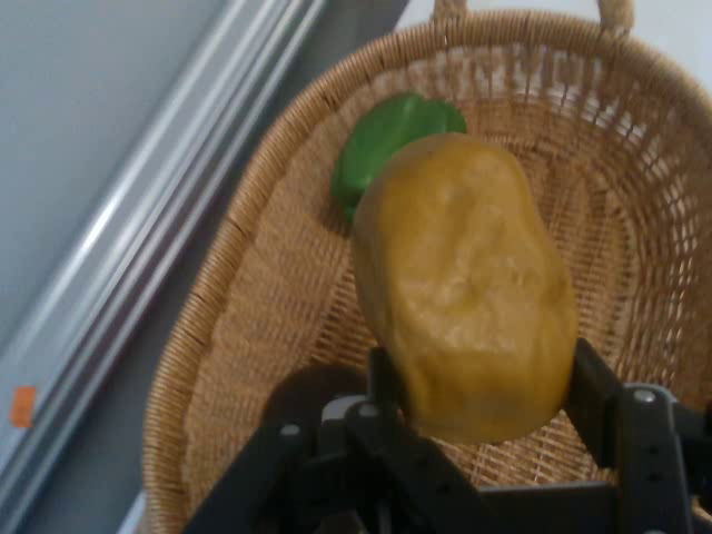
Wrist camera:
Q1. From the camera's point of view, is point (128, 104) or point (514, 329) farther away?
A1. point (128, 104)

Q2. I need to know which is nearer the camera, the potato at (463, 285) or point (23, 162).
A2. potato at (463, 285)

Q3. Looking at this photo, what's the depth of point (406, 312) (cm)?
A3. 15.6

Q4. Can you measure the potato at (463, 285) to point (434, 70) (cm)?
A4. 28.2

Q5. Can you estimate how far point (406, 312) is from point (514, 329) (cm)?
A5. 2.5

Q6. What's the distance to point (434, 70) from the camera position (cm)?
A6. 41.0

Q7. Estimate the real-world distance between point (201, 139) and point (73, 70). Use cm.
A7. 11.7

